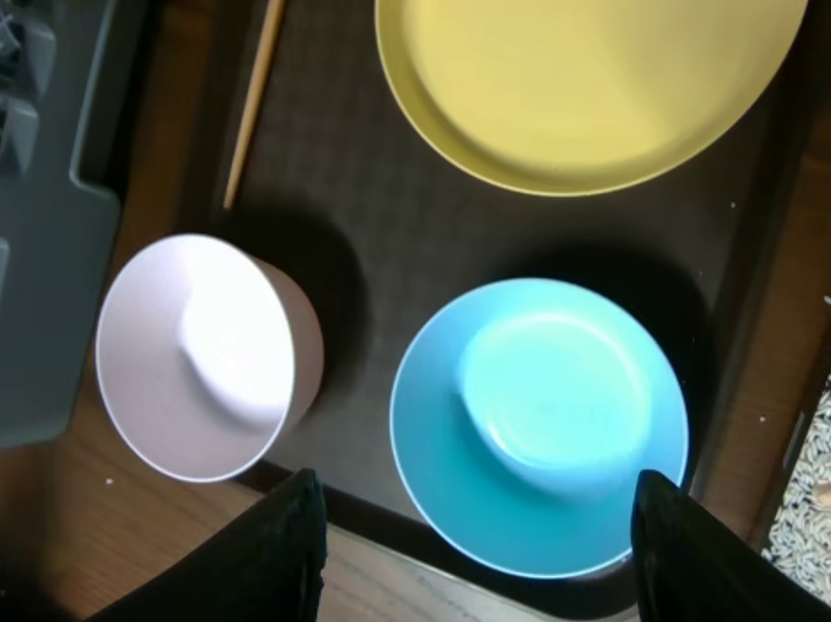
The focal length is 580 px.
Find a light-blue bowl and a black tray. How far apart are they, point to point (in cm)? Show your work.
Light-blue bowl: pixel (537, 404), depth ≈ 26.6 cm
Black tray: pixel (383, 227), depth ≈ 29.4 cm
Offset across the image ≈ 11.4 cm
Depth offset = 29.4 - 26.6 = 2.8 cm
Distance = √(offset across the image² + depth offset²) = √(11.4² + 2.8²) = 11.7 cm
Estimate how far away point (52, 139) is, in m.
0.30
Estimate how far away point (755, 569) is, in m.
0.07
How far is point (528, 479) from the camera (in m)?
0.27
